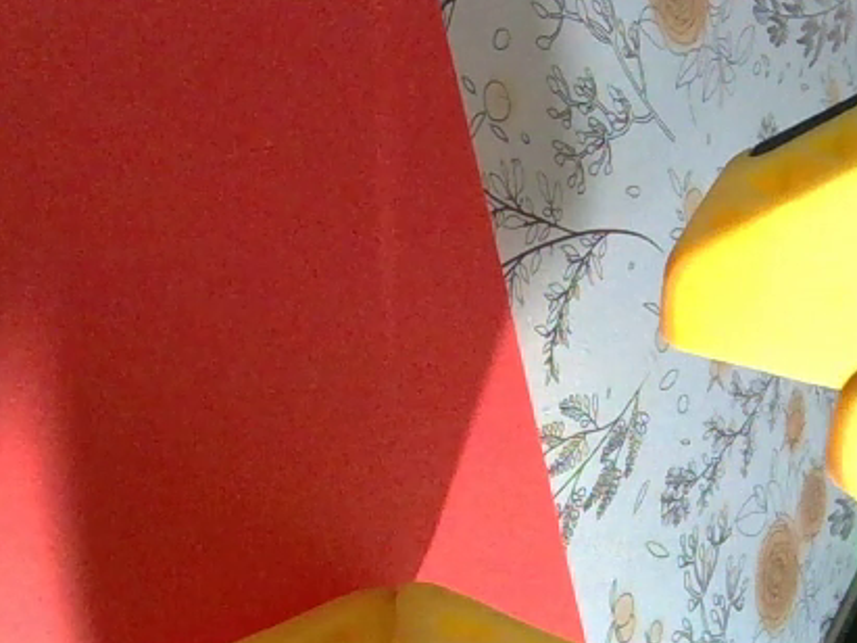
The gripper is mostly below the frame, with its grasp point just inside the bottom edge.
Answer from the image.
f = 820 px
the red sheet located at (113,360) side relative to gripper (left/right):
left
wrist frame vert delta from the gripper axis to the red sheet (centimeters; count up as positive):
1.9
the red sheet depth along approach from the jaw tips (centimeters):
3.0
